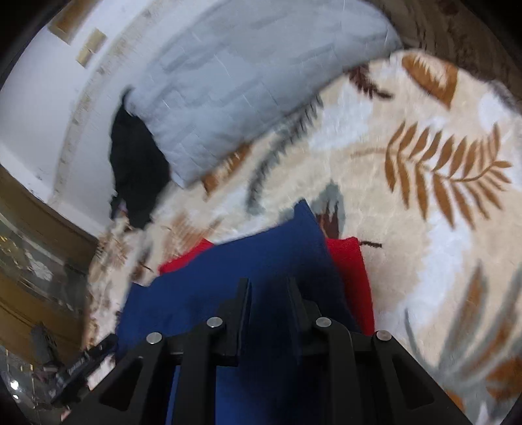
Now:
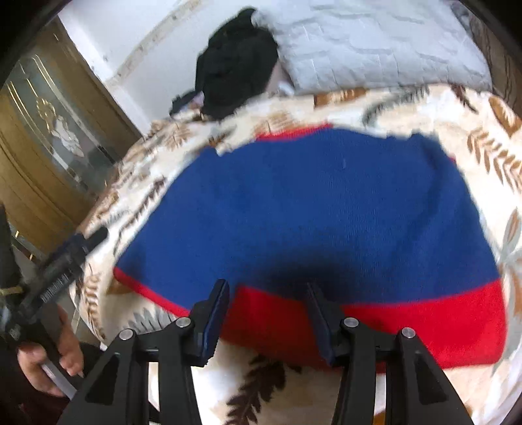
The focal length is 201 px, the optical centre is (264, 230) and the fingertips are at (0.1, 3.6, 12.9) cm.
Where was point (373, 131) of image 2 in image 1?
[254, 224]
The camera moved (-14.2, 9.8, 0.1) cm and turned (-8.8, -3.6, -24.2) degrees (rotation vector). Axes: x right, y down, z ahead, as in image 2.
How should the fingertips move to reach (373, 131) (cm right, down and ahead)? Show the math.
In image 1: (254, 224)
Lens distortion: too large to triangulate
Estimated depth ~ 23.6 cm
Right of the camera ~ 15.9 cm
Down from the camera ~ -14.4 cm
Offset = (right, down, depth) - fingertips = (15.9, -14.4, 23.6) - (0.1, 3.6, 12.9) = (15.8, -18.0, 10.7) cm
Between the fingers? no
